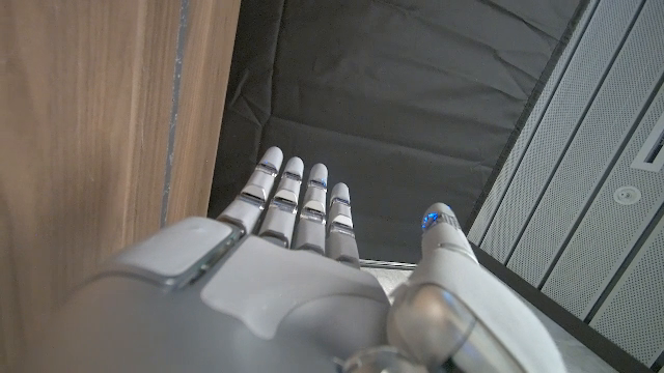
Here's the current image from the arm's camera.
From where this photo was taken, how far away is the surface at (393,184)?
Somewhere near 70.4 centimeters.
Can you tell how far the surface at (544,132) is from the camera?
Roughly 128.8 centimeters.
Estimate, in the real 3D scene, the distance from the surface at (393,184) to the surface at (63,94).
Best guess: 65.9 centimeters.
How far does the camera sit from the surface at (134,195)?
I'd say 24.9 centimeters.
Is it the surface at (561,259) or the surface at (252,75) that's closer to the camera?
The surface at (252,75), I think.
